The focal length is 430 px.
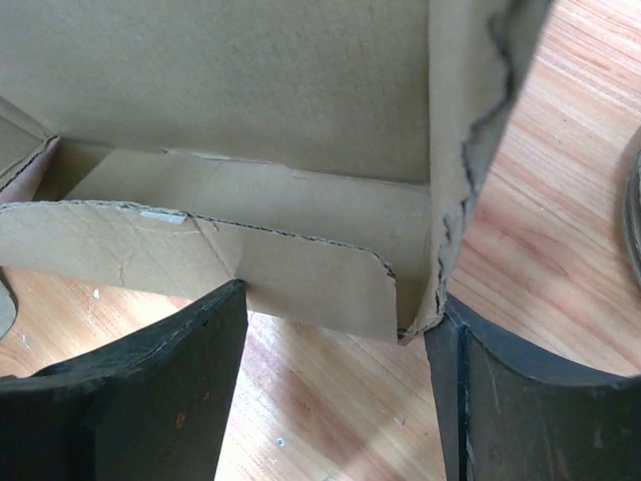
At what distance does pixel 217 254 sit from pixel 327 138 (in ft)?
0.174

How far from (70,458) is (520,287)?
139mm

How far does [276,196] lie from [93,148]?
0.305 ft

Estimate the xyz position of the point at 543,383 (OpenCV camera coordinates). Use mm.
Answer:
(30, 19, 56)

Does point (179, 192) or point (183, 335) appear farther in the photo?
point (179, 192)

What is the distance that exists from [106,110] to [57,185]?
5.4cm

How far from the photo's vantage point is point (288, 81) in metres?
0.127

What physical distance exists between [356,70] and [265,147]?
0.058 m

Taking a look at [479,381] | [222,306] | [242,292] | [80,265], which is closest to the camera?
[479,381]

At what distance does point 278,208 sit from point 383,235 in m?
0.043

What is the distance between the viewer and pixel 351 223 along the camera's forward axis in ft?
0.531

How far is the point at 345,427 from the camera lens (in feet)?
0.515

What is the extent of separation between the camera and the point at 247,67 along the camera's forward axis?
0.127 m

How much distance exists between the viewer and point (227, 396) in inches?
5.04

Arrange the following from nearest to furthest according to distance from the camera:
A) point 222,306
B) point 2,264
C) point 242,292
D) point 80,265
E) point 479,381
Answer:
point 479,381, point 222,306, point 242,292, point 80,265, point 2,264

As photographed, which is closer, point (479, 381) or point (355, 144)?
point (479, 381)

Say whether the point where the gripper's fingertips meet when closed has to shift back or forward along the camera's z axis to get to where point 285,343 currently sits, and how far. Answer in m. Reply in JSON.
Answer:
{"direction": "forward", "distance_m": 0.019}

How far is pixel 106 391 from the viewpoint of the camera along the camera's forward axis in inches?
2.70

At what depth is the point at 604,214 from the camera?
0.481ft

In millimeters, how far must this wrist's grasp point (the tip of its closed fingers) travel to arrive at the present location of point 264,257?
31

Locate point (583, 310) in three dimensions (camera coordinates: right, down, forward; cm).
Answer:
(9.2, 2.4, 14.3)

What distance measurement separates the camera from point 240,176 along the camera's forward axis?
0.584 feet

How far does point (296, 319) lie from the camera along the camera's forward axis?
6.06 inches

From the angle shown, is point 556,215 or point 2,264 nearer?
point 556,215

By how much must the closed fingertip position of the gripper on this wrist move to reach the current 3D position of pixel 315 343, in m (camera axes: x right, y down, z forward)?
(-0.006, 0.022, 0.016)

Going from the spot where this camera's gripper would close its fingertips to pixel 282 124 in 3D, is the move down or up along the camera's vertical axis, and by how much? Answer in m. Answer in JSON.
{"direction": "up", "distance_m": 0.056}

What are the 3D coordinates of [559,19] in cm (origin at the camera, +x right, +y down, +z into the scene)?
(9.6, -8.9, 16.4)
